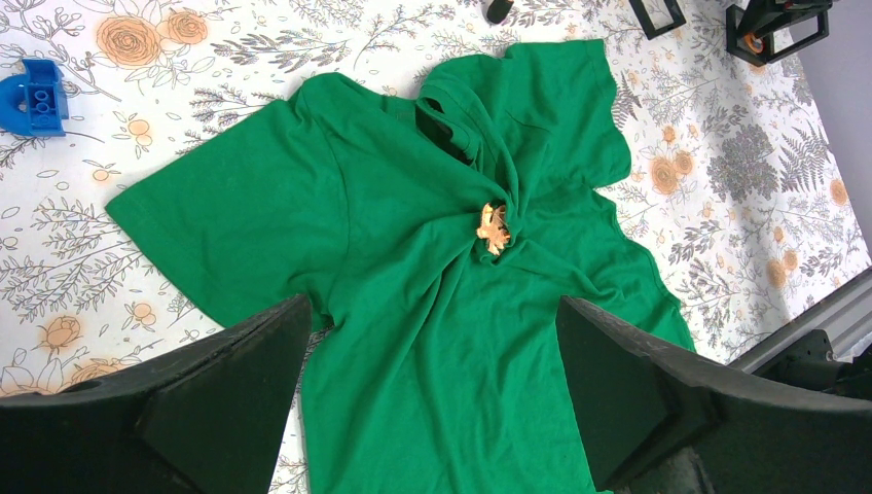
Query: Please say distance from gripper finger tip until the bright green T-shirt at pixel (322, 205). In inches, please.
Result: 8.9 inches.
